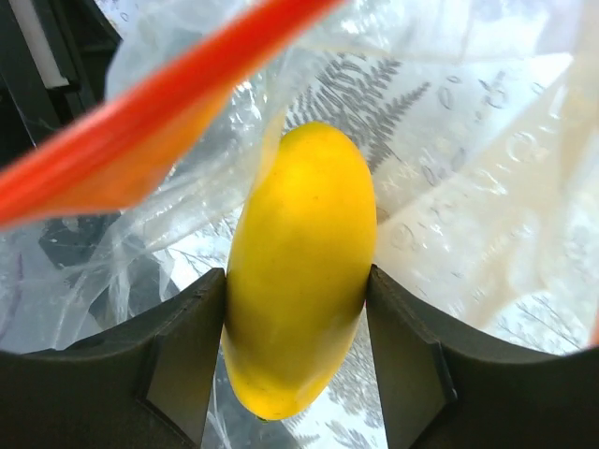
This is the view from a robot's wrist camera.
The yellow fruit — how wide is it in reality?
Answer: 5.1 centimeters
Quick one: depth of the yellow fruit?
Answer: 12.1 centimeters
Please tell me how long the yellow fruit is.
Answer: 11.6 centimeters
